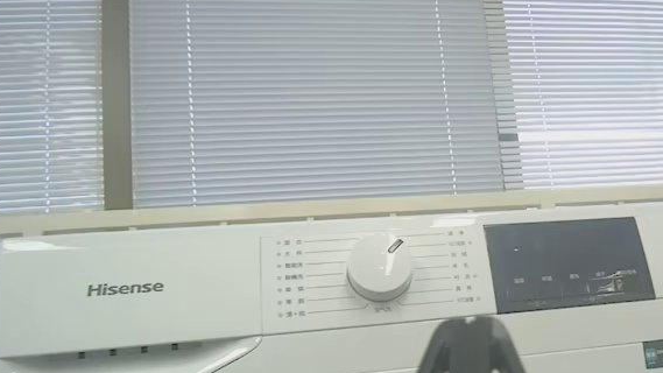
nearer to lens (the spot at pixel column 389, row 22 / the control dial at pixel column 380, row 269) ... the control dial at pixel column 380, row 269
the spot at pixel column 224, row 240 camera range ... 50 centimeters
deeper of the spot at pixel column 580, row 250 and the spot at pixel column 147, row 65 ... the spot at pixel column 147, row 65
depth of the spot at pixel column 156, row 121 ... 138 centimeters
the spot at pixel column 628, row 170 depth value ... 129 centimeters
sensor-to-spot at pixel column 316, row 9 distance ... 142 centimeters
Distance (the spot at pixel column 224, row 240, the spot at pixel column 156, row 121) ... 94 centimeters
